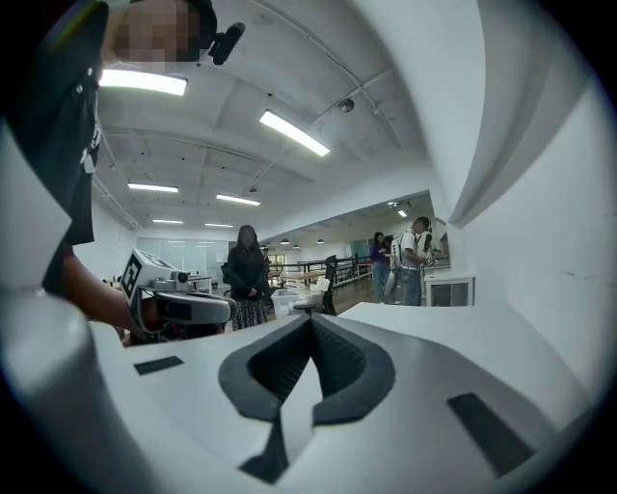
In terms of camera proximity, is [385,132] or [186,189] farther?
[186,189]

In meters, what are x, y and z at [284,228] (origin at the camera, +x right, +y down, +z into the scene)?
(-0.862, -0.492, 5.105)

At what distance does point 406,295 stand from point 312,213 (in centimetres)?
311.8

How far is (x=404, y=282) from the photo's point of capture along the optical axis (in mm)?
1810

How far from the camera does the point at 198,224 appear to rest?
527.1 centimetres

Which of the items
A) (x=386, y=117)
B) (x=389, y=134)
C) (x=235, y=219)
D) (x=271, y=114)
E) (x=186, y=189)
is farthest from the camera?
(x=235, y=219)

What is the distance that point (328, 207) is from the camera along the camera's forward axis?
3740 millimetres

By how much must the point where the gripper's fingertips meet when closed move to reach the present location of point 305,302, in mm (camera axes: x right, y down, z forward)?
(-43, 716, 1651)

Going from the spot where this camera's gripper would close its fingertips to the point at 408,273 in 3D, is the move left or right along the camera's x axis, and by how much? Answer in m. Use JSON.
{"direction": "right", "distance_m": 1.385}

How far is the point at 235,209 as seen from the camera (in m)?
5.973

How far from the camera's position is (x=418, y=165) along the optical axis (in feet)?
6.990

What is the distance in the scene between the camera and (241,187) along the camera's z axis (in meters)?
4.506

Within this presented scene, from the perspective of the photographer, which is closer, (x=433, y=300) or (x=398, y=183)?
(x=433, y=300)

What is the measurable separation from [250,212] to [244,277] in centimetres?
525.6

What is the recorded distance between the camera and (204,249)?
537.8 centimetres

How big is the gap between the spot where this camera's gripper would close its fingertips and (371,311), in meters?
0.978

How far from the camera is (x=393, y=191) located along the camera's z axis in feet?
8.326

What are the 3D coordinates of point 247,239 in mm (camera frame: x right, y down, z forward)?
(-734, -26, 1644)

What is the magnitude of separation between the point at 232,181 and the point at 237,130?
2.254 meters

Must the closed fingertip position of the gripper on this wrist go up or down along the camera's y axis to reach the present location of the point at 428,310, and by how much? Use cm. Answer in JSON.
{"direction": "down", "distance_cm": 36.3}

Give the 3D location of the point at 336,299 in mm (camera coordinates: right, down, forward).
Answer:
(742, 1535, 3669)

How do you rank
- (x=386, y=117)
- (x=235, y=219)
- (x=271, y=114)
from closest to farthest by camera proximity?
(x=271, y=114) < (x=386, y=117) < (x=235, y=219)

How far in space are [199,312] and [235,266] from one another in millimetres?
1605

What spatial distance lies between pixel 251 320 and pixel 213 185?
14.948ft

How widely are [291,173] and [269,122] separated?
2.190 m

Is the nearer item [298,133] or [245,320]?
[245,320]

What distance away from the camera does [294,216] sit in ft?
15.509
